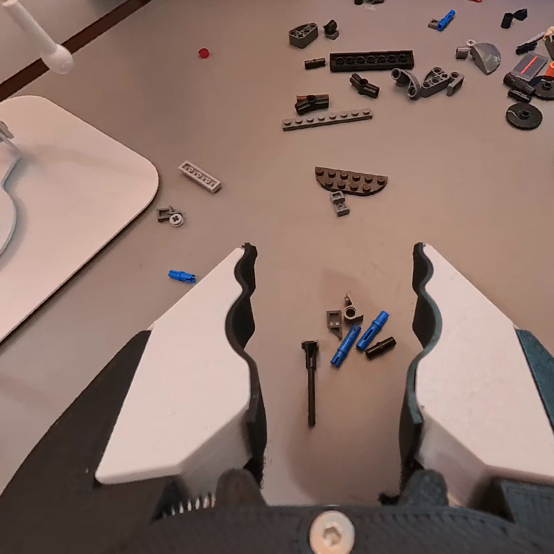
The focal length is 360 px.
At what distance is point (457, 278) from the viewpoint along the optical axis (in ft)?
0.335

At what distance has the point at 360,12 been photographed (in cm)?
30.9

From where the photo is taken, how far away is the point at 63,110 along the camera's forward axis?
0.991ft

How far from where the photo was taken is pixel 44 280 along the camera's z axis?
235 millimetres

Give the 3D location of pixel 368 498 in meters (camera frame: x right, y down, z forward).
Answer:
(0.042, 0.098, 0.154)

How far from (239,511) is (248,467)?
0.125 m

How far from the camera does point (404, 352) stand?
0.584 feet

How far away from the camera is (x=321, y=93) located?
0.273 metres

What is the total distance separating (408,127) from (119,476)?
25.5 centimetres

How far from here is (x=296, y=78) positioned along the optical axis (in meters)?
0.285

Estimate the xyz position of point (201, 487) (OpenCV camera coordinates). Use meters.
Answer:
(-0.013, 0.038, 0.068)

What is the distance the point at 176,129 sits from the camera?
28.0 centimetres

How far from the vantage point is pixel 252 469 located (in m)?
0.166

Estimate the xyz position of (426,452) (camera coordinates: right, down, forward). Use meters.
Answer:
(0.029, 0.034, 0.066)

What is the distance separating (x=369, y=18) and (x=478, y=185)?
19.1cm
